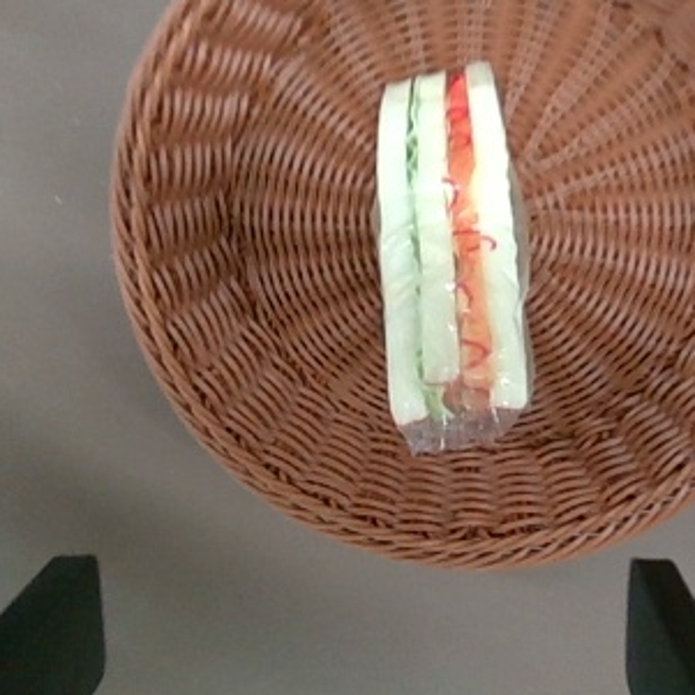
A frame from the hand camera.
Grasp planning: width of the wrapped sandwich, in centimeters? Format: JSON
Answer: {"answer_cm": 5.0}
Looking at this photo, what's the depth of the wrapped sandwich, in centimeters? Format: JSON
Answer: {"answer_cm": 31.4}
